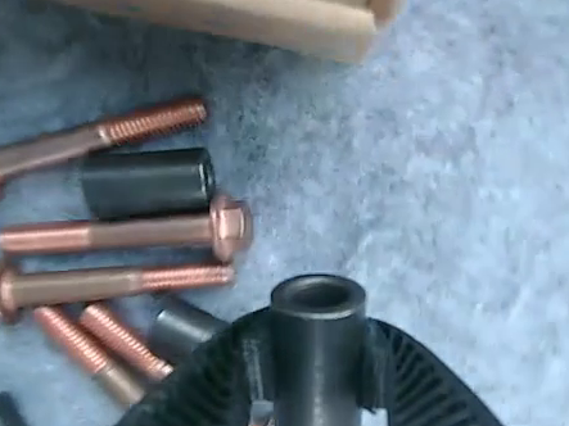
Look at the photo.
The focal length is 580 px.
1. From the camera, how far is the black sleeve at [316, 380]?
The black sleeve at [316, 380] is at a depth of 11.3 cm.
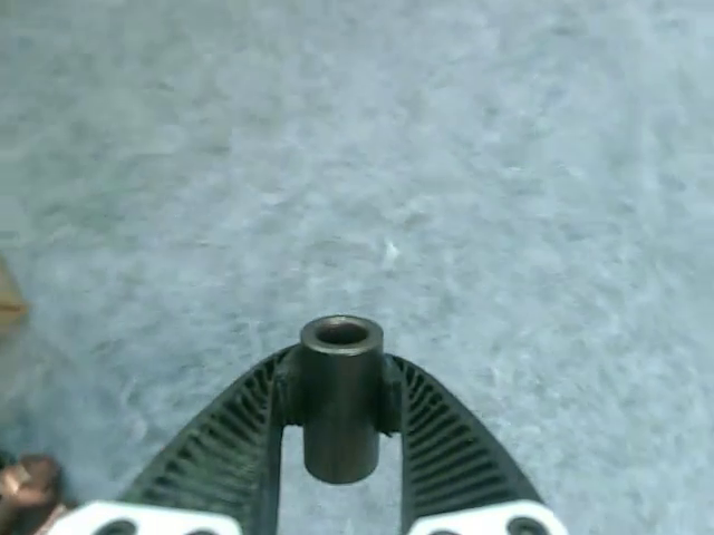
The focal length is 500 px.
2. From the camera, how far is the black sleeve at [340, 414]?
The black sleeve at [340, 414] is at a depth of 11.4 cm.
